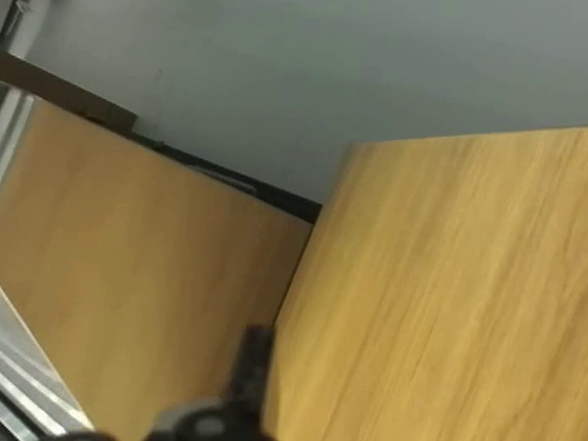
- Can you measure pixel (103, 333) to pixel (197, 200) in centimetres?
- 10.1 cm
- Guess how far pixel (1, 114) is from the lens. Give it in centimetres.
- 38.6 cm
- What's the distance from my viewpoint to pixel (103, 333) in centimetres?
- 45.6 cm
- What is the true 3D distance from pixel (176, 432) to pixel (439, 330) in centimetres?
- 38.1 cm
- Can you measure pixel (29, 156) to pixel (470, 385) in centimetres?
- 28.4 cm
